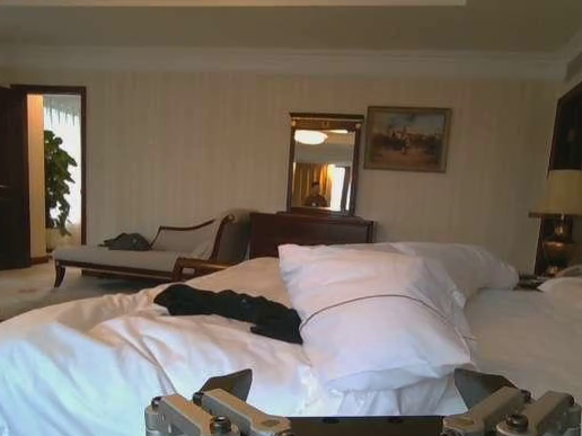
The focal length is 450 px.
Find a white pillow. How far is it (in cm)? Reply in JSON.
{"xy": [385, 327], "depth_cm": 82.0}
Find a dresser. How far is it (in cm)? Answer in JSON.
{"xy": [284, 228], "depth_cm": 401.2}
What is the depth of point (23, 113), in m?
4.725
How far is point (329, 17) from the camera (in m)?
3.447
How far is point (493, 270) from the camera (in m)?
2.086
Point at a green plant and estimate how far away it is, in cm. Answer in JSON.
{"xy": [59, 162], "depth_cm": 552.1}
